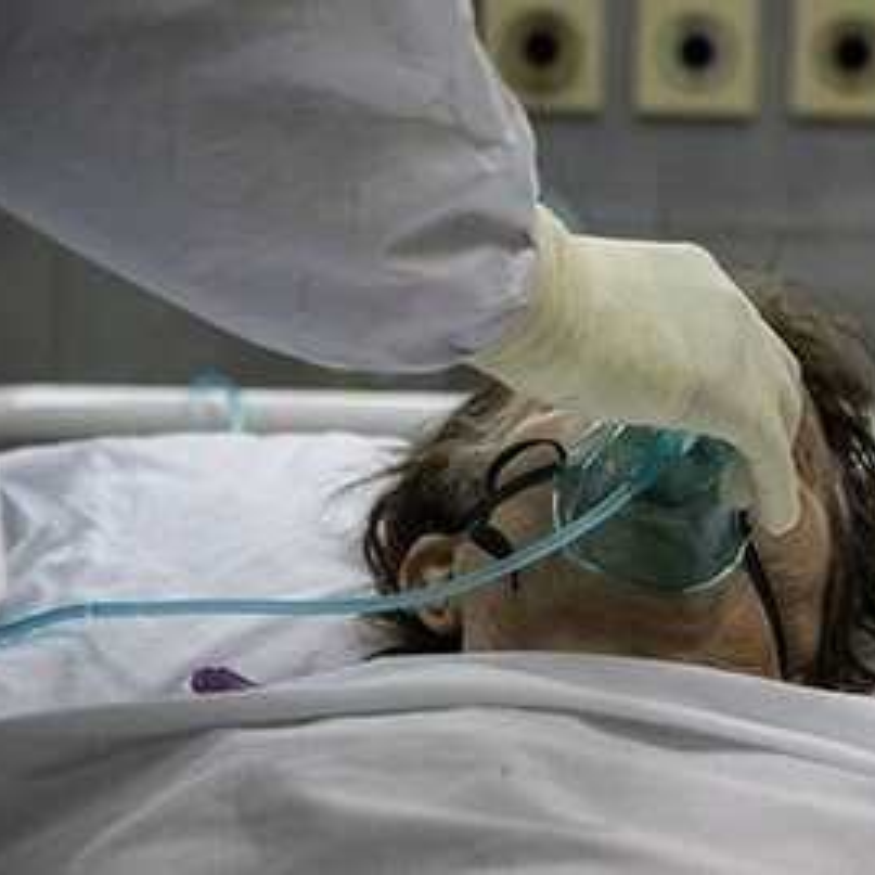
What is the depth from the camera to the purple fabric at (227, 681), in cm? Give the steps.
Edges: (190, 689), (256, 684)
True size across the line of sight ≈ 3.4 cm
Apparent size = √((256 - 190)² + (689 - 684)²) = 66 px
Focal length ≈ 4490 px
Depth = focal length × true size / apparent size = 4490 × 3.4 / 66 = 231.3 cm
